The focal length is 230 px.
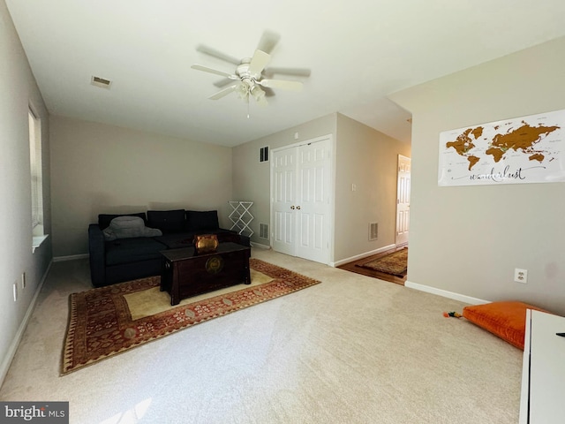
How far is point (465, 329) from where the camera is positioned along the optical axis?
74.1 inches

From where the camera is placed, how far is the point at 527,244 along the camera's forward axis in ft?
6.83

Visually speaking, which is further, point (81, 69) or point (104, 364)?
point (81, 69)

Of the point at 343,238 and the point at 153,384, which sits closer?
the point at 153,384

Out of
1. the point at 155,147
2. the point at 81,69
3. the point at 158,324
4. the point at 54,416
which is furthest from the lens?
the point at 155,147

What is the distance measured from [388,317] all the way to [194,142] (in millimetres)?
4930

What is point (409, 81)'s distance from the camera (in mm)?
2615

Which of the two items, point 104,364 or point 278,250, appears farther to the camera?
point 278,250

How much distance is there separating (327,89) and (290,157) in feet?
5.29

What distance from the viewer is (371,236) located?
14.1 ft

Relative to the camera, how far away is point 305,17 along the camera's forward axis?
5.60 ft

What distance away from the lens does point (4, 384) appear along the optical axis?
1.27 metres

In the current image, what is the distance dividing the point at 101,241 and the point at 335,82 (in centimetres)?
323

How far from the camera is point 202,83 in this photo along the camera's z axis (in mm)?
2652

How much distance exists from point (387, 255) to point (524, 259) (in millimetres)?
2256

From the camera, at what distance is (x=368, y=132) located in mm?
4062

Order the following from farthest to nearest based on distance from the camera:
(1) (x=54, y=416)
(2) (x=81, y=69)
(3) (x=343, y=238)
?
(3) (x=343, y=238)
(2) (x=81, y=69)
(1) (x=54, y=416)

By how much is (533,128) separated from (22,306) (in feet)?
14.8

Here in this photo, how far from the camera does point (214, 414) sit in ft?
3.69

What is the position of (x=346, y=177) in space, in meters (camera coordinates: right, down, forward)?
(1.03, -0.56, 3.72)

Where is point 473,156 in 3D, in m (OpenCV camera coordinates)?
(1.92, -0.55, 2.33)

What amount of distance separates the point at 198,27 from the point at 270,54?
0.63 m

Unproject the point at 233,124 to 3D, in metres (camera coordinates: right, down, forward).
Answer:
(-0.87, -1.55, 4.12)
